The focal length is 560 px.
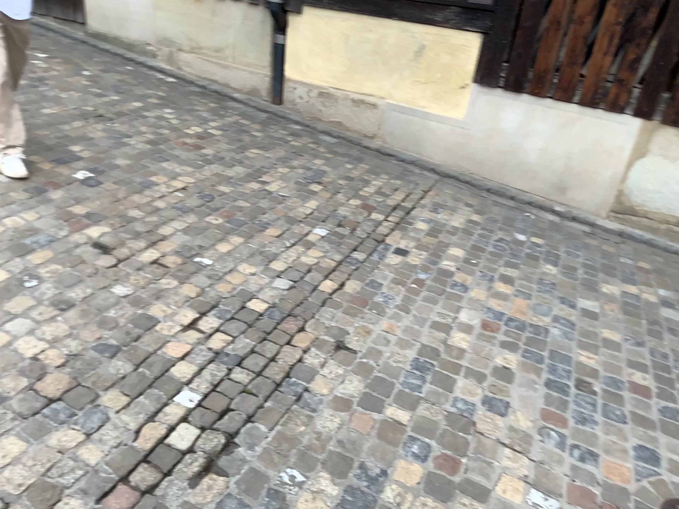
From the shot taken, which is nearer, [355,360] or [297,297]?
[355,360]

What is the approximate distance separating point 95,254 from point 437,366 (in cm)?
155

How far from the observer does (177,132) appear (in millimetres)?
4074

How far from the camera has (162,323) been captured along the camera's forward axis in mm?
2154

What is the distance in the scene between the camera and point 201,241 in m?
2.77

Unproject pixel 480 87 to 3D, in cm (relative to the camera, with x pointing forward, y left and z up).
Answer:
(407, -106, 121)

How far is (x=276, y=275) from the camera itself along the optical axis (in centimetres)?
262

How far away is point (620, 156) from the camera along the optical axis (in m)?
3.78

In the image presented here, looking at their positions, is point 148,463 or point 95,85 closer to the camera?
point 148,463

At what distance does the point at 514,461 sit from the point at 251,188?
7.30 feet

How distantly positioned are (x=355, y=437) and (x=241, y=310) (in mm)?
768

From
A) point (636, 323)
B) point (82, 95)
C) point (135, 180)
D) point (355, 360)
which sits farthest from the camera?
point (82, 95)

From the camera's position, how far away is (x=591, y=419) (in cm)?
209

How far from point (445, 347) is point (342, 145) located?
255cm

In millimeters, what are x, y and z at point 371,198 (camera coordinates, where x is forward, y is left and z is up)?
(3646, -242, 363)

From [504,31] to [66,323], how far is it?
3355mm

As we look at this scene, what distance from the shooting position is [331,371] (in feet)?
6.93

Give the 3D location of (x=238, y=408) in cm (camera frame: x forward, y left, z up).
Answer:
(186, 32, -51)

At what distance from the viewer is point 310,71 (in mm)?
4715

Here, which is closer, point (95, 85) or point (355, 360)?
point (355, 360)

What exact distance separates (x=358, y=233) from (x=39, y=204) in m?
1.64

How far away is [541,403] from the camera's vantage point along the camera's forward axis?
2129 mm

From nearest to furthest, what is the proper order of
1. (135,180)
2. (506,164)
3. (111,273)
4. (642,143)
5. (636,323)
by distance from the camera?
1. (111,273)
2. (636,323)
3. (135,180)
4. (642,143)
5. (506,164)
